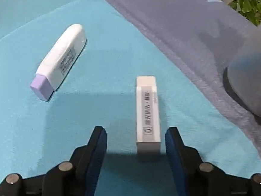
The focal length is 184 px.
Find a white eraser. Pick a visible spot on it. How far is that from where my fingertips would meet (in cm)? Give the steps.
Where the fingertips would meet: at (138, 133), depth ≈ 13.1 cm
White eraser: at (148, 118), depth ≈ 12.4 cm
Ahead = object depth - fingertip depth = 12.4 - 13.1 = -0.7 cm
Right of the fingertips ≈ 0.7 cm
Down from the fingertips ≈ -1.3 cm
Straight-line distance = sqrt(ahead^2 + right^2 + down^2) = sqrt((-0.7)^2 + 0.7^2 + (-1.3)^2) = 1.6 cm
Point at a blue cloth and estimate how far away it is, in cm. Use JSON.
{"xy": [3, 130], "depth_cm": 12.3}
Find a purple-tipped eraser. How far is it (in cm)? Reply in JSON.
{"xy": [61, 61], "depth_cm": 14.3}
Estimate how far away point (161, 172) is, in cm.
11.0
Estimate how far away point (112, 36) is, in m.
0.185
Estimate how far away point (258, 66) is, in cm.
10.8
